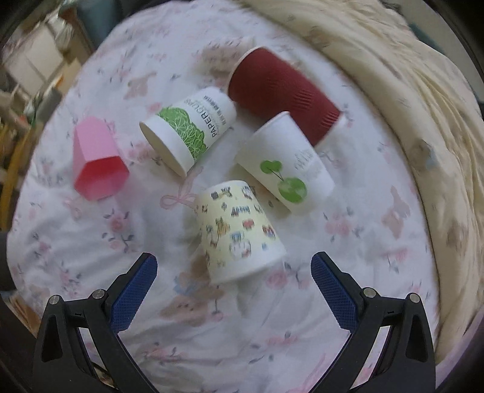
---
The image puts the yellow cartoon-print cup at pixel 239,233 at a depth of 128 mm.
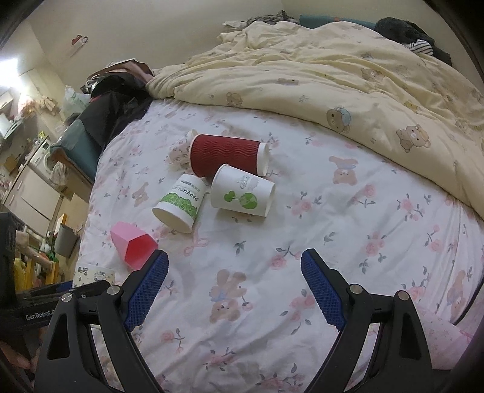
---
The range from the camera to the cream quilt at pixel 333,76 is 362 mm.
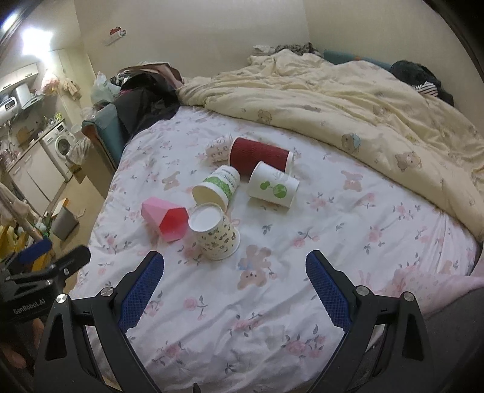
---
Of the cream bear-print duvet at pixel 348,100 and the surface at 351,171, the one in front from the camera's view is the surface at 351,171.
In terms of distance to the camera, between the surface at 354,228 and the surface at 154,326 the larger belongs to the surface at 354,228.
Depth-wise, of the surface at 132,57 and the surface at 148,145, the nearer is the surface at 148,145.
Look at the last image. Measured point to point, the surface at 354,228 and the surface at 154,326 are 348 mm apart.
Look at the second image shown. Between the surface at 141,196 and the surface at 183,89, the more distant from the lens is the surface at 183,89.
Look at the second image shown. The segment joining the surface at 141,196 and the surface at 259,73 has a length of 454 mm.
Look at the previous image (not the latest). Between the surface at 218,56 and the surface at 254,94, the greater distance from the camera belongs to the surface at 218,56.
